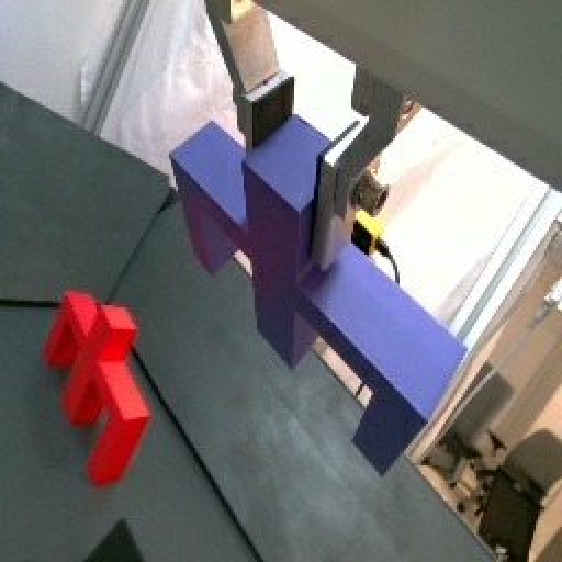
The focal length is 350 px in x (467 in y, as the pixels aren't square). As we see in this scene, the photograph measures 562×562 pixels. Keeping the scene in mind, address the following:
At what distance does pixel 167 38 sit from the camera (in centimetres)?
77.6

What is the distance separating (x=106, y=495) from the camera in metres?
0.33

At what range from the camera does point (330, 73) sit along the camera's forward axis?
2.132ft

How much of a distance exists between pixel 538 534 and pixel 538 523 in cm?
5.6

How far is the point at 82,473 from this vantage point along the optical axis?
0.33m

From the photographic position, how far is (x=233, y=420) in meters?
0.46

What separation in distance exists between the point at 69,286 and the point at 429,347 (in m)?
0.49

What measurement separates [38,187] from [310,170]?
0.46 m

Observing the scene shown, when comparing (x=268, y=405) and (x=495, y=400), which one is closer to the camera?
(x=268, y=405)

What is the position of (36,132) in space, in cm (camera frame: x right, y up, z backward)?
(-31.8, 15.1, -45.4)

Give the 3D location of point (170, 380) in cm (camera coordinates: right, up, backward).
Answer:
(-14.8, -10.4, -48.6)

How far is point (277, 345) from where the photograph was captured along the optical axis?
19.6 cm

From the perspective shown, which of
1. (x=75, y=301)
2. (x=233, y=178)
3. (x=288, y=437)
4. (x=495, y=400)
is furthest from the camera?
(x=495, y=400)

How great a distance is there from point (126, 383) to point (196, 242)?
0.629ft

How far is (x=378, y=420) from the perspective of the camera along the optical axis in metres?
0.15

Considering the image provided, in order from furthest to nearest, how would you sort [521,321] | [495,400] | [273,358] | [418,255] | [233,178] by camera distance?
1. [521,321]
2. [495,400]
3. [418,255]
4. [273,358]
5. [233,178]

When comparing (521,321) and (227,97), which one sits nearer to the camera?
(227,97)

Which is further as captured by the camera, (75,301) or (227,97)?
(227,97)

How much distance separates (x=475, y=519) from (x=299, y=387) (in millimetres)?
2473

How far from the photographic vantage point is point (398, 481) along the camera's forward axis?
434 mm

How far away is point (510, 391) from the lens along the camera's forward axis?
2.23 m

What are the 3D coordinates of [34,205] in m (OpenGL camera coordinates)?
(-0.316, 0.077, -0.447)

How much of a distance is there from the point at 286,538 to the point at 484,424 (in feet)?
7.80
